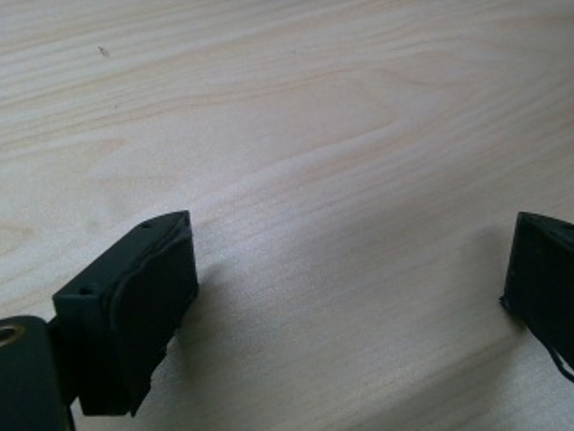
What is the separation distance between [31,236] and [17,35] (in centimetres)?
9.3

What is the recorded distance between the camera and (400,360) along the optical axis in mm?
95

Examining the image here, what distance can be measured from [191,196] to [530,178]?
105 mm

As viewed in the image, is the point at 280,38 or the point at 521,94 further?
the point at 280,38

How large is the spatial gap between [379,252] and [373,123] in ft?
0.15

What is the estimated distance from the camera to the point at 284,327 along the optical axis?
0.10 metres

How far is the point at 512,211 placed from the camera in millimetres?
110

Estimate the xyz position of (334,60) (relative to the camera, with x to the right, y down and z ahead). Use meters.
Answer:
(0.018, -0.058, 0.144)

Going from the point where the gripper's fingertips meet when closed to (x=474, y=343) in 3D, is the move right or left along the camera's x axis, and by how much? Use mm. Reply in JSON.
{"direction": "right", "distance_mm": 28}

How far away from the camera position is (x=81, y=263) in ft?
0.37

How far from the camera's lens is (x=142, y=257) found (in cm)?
7.3

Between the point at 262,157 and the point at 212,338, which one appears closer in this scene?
the point at 212,338

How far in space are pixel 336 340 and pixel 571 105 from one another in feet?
0.38

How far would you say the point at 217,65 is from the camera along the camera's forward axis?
0.479 ft

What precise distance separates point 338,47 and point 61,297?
0.413ft

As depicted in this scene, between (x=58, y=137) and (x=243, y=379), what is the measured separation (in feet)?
0.33

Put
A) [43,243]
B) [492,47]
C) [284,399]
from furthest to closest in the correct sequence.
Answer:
1. [492,47]
2. [43,243]
3. [284,399]

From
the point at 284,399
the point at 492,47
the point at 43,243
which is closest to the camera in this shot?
the point at 284,399

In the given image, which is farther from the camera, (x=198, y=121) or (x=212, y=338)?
(x=198, y=121)

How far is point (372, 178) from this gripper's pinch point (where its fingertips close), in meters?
0.02

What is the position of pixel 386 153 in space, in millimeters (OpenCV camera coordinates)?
(32, -20, 123)

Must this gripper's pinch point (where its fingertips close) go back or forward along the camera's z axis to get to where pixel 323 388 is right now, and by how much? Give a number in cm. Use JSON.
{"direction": "back", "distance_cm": 1.9}

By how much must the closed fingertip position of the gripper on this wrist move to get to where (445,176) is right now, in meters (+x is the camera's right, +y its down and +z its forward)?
(0.030, -0.020, 0.005)

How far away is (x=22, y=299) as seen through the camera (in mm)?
110

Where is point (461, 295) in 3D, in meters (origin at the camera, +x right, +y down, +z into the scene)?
(0.047, 0.021, 0.101)

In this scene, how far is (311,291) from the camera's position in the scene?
10.5 cm

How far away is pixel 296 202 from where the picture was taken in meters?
0.12
